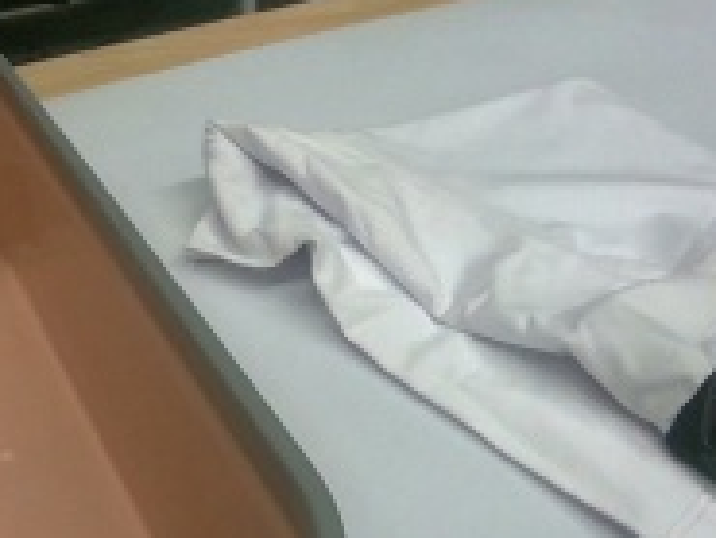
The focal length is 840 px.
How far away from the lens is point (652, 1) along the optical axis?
0.594 metres

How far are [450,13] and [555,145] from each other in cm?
18.9

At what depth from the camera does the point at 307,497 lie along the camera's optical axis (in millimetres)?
139

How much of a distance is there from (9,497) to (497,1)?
47.3 cm

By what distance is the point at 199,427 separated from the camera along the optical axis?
0.176m

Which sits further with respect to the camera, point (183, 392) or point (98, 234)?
point (98, 234)

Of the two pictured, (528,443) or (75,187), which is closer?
(75,187)

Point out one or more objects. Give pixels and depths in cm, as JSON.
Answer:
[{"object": "pink tub", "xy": [36, 439], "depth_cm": 25.1}]

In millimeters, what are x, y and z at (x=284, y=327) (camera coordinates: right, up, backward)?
(-27, -21, -304)

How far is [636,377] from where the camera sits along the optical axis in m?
0.272

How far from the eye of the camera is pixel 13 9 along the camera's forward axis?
79.88 inches

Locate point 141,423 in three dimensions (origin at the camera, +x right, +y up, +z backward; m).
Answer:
(-0.056, -0.040, -0.210)

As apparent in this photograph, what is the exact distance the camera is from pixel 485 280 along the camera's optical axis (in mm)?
320

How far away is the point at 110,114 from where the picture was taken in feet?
1.398

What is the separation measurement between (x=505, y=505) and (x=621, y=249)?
0.139 meters

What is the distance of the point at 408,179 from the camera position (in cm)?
36.5

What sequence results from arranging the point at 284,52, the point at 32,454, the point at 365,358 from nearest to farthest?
the point at 32,454
the point at 365,358
the point at 284,52

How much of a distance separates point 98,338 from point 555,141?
0.263 m
